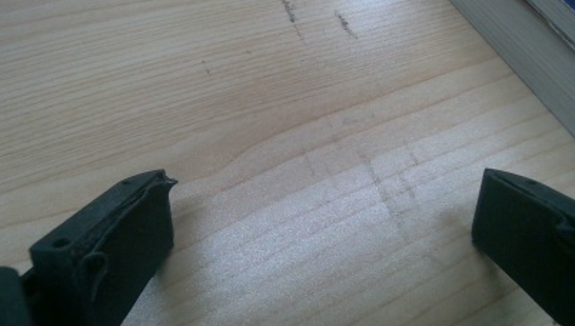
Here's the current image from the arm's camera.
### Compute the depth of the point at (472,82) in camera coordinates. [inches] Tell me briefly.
The z-distance from the camera to the point at (472,82) is 4.9 in.

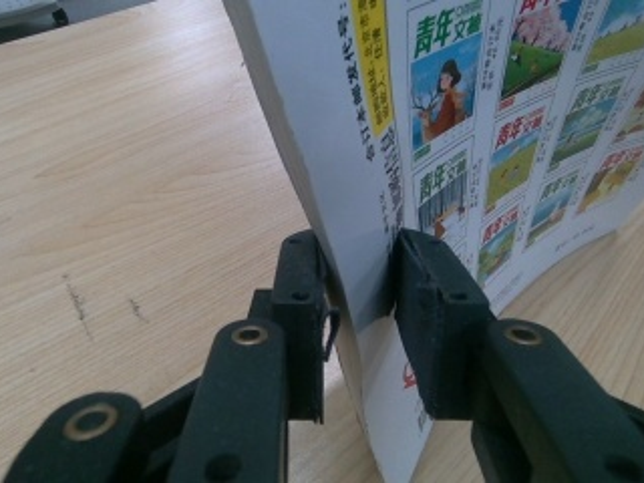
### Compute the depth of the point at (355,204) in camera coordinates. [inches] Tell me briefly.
The z-distance from the camera to the point at (355,204) is 3.4 in.

